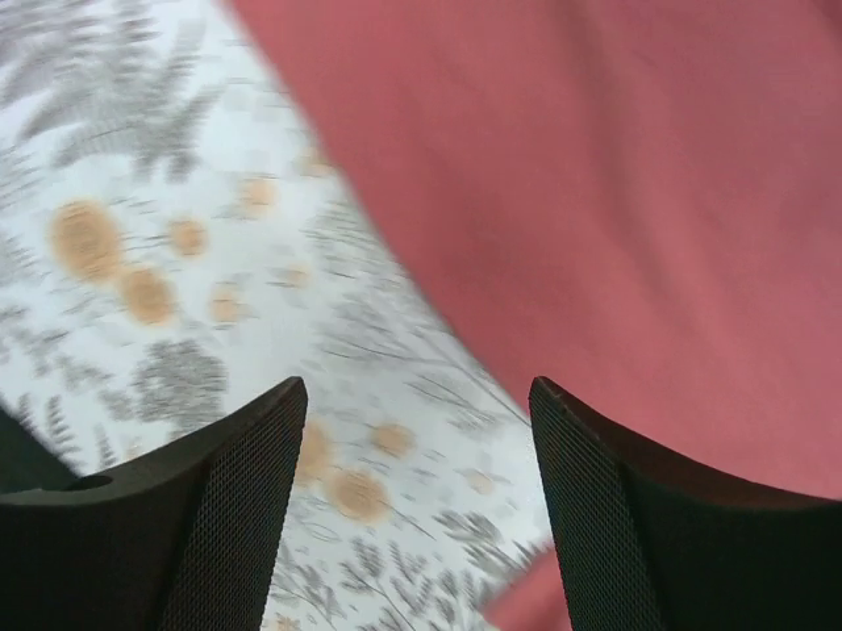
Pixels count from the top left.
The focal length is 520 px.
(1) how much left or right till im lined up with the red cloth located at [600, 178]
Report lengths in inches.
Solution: 2.9 in to the right.
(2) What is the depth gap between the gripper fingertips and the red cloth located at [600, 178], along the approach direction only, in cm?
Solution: 10.0 cm.
